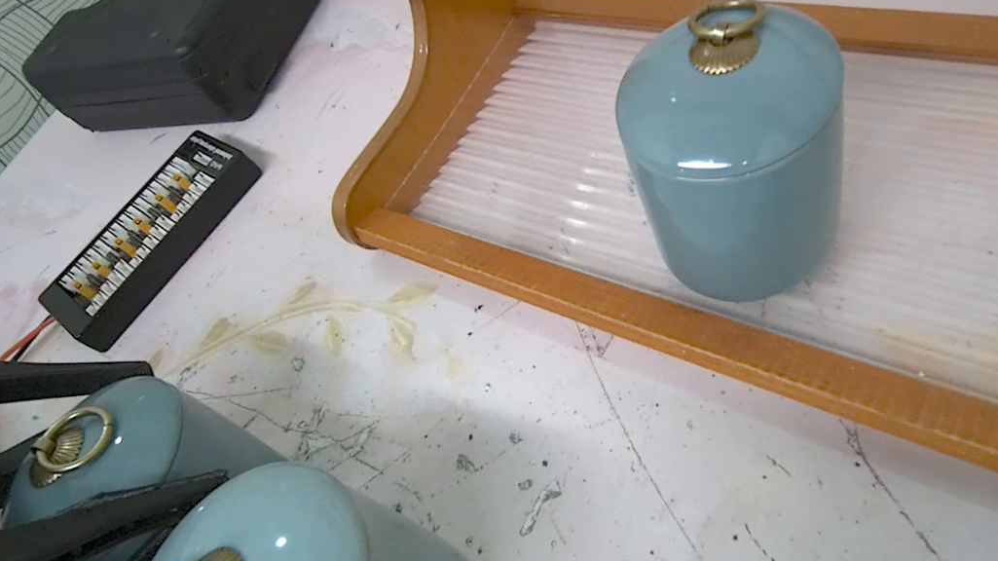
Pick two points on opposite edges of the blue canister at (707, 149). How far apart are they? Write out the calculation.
True size ≈ 7.0 cm
Endpoints: (626, 149), (842, 151)
Size in pixels = √((842 − 626)² + (151 − 149)²) = 216 px
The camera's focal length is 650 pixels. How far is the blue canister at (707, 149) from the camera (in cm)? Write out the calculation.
Depth = focal length × true size ÷ size in pixels = 650 × 7.0 ÷ 216 = 21.1 cm
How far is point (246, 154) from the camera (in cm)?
45.8
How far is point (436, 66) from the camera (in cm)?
36.4
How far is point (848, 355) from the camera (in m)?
0.252
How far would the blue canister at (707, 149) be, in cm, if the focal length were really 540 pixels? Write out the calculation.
Depth = focal length × true size ÷ size in pixels = 540 × 7.0 ÷ 216 = 17.5 cm
